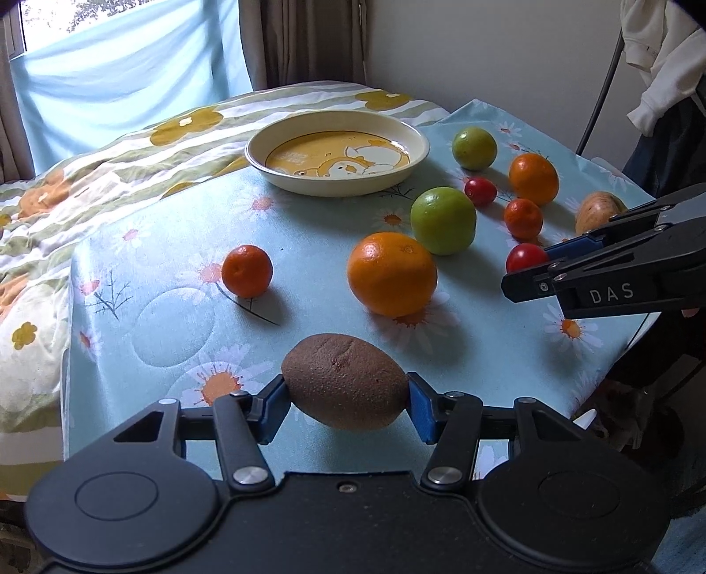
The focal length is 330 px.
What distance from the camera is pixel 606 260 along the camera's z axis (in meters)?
0.101

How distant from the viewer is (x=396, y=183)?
0.999ft

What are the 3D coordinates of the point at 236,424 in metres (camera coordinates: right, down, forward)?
(-0.031, 0.033, 0.084)

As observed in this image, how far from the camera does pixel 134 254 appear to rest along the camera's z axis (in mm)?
264

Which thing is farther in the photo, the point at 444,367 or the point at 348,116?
the point at 348,116

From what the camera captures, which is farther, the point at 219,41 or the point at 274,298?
the point at 219,41

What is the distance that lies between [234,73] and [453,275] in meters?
1.618

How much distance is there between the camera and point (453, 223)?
229 millimetres

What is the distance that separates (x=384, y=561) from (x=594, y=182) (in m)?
0.541

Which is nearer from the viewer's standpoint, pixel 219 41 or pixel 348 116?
pixel 348 116

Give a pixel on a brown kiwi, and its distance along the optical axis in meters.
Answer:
(343, 382), 0.127 meters

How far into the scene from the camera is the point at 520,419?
0.084 meters

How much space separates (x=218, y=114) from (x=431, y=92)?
0.826 metres

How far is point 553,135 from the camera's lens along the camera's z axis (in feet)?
2.542

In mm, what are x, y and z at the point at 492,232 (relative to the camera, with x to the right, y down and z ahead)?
(135, -69, 281)

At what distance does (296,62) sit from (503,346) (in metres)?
1.601

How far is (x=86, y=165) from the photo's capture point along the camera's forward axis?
2.493ft

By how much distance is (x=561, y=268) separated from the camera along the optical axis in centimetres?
12.9
